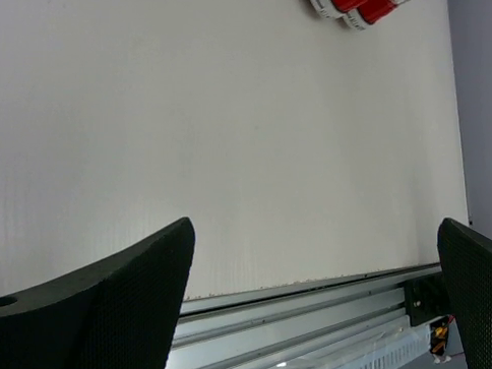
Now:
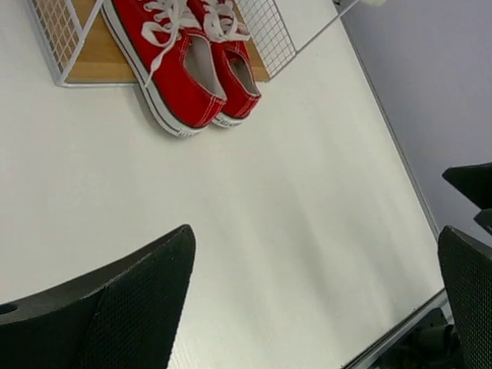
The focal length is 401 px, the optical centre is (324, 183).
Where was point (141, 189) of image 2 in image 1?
[279, 41]
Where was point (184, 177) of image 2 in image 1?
[309, 50]
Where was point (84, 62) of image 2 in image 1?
out of view
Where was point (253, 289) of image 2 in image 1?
[333, 168]
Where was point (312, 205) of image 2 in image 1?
[389, 131]
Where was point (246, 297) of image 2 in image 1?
[327, 171]
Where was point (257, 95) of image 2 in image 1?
[395, 4]
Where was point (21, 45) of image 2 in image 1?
out of view
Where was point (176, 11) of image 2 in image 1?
out of view
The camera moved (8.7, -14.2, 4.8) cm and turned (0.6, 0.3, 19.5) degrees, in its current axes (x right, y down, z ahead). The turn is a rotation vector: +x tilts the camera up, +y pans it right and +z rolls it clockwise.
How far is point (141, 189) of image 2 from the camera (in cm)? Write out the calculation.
In image 1: (279, 41)
Lens distortion: small
Corrected for the turn = (279, 41) rotated by (-0.6, -0.3, -19.5) degrees = (233, 69)
Disparity in y = 69 - 189 = -120 px
Pixels from centre = 69 - 183 = -114 px
Depth = (focal length * move down - pixels from centre * move ahead) / disparity = (401 * (-14.2) - (-114) * 4.8) / (-120) = (-5694.2 - (-547.2)) / (-120) = -5147 / (-120) = 42.9 cm
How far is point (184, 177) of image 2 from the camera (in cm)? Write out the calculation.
In image 1: (309, 50)
Lens distortion: small
Corrected for the turn = (309, 50) rotated by (-0.6, -0.3, -19.5) degrees = (264, 67)
Disparity in y = 67 - 177 = -110 px
Pixels from centre = 67 - 183 = -116 px
Depth = (focal length * move down - pixels from centre * move ahead) / disparity = (401 * (-14.2) - (-116) * 4.8) / (-110) = (-5694.2 - (-556.8)) / (-110) = -5137.4 / (-110) = 46.7 cm
